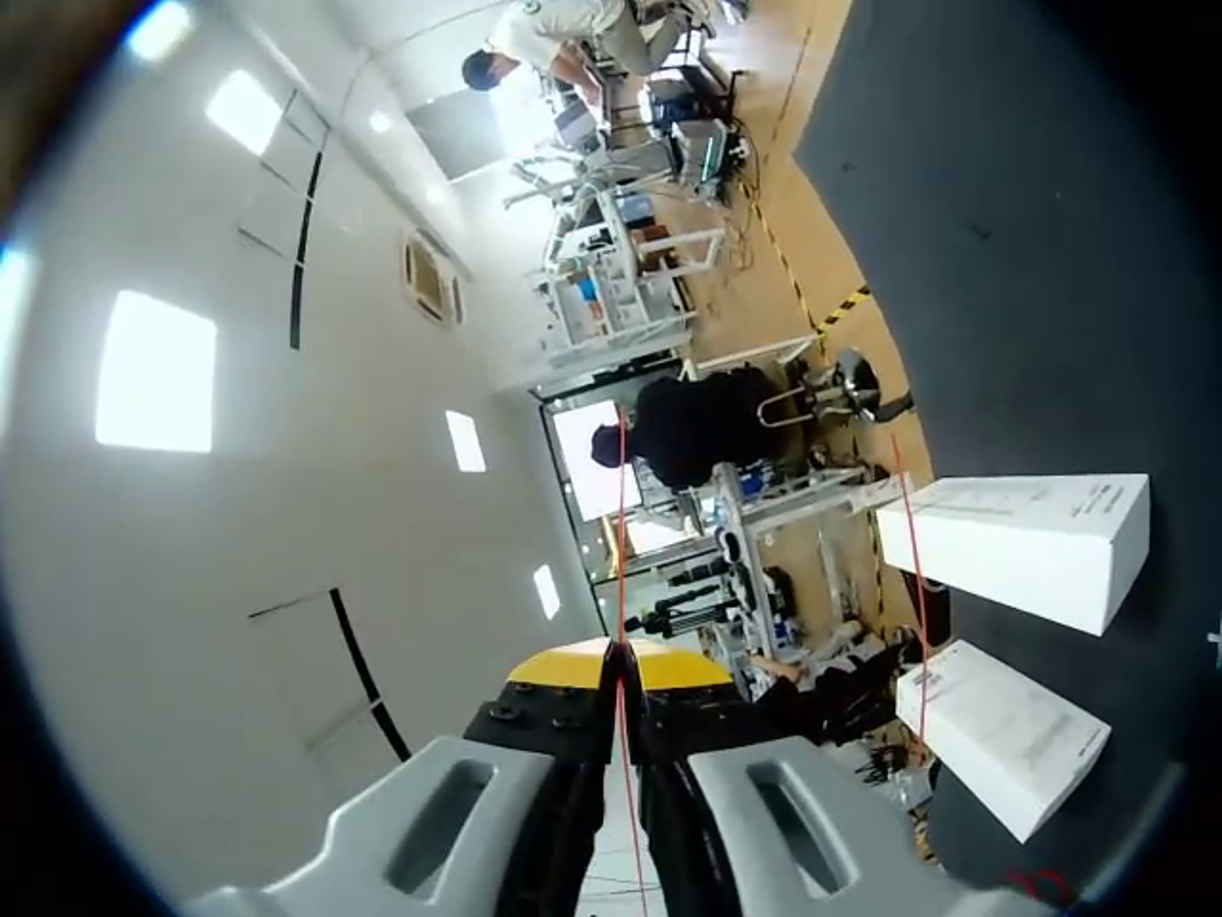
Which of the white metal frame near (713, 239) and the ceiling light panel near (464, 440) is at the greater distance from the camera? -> ceiling light panel
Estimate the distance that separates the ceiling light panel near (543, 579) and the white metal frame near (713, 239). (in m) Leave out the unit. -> 4.089
